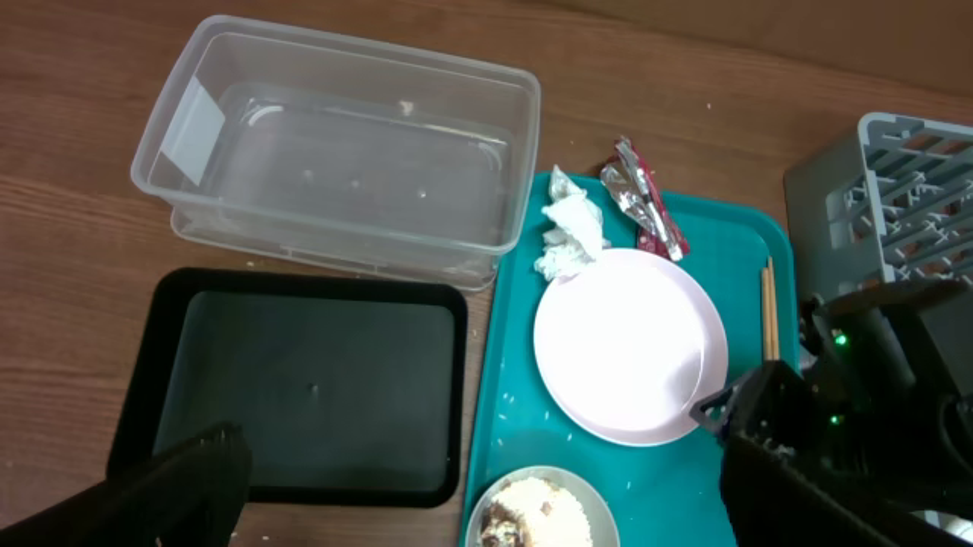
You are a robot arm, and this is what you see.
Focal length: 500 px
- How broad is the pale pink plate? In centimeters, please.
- 18.2 centimetres.
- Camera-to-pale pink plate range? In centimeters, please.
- 48.1 centimetres.
